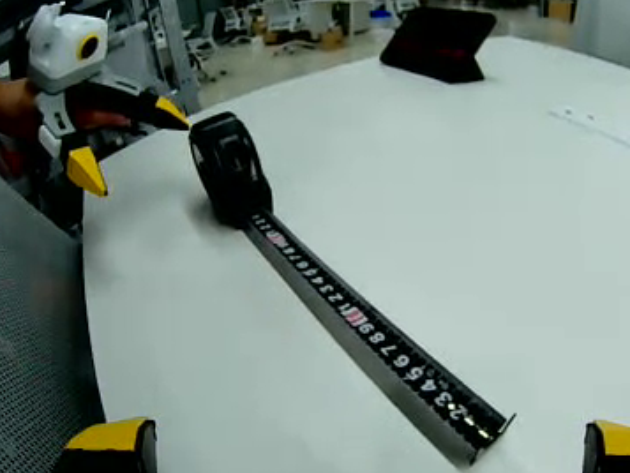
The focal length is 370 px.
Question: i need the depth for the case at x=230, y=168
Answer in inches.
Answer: About 11.7 inches.

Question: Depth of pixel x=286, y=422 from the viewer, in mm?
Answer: About 175 millimetres.

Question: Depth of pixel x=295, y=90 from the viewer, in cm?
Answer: Somewhere near 58.8 centimetres.

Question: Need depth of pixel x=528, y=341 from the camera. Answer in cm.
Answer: Around 17.9 centimetres.

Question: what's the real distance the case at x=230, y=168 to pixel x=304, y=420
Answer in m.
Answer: My estimate is 0.202 metres.

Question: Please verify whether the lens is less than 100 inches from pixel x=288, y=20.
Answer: no

